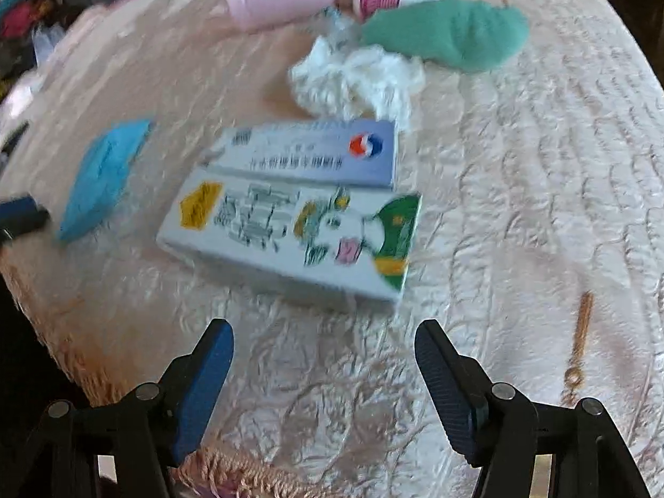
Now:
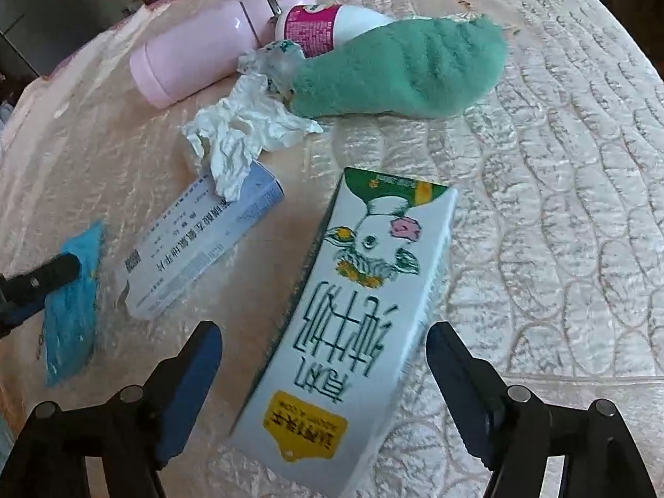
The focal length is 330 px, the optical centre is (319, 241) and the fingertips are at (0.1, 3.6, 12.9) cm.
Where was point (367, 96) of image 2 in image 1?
[418, 43]
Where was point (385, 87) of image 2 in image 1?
[433, 38]
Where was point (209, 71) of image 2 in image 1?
[292, 10]
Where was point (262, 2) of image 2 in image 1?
out of view
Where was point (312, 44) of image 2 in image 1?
[382, 4]
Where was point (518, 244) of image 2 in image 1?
[518, 158]
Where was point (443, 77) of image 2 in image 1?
[477, 37]
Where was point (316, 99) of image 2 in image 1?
[379, 40]
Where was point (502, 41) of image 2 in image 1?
[525, 24]
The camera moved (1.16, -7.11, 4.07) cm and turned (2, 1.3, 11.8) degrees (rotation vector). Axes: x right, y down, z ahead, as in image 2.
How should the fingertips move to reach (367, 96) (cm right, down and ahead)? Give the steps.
In image 1: (418, 43)
Lens distortion: too large to triangulate
Depth by eye ~ 16.8 cm
Right of the camera ~ 2.7 cm
Down from the camera ~ -8.0 cm
From the fingertips = (right, down, depth) - fingertips = (2.7, -8.0, 16.8) - (0.1, 3.6, 12.9) = (2.6, -11.6, 3.9) cm
Is that point where the fingertips would close? no
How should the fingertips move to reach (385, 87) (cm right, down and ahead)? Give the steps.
In image 1: (433, 38)
Lens distortion: too large to triangulate
Depth by eye ~ 16.2 cm
Right of the camera ~ 3.6 cm
Down from the camera ~ -8.4 cm
From the fingertips = (right, down, depth) - fingertips = (3.6, -8.4, 16.2) - (0.1, 3.6, 12.9) = (3.5, -12.0, 3.3) cm
Is that point where the fingertips would close? no
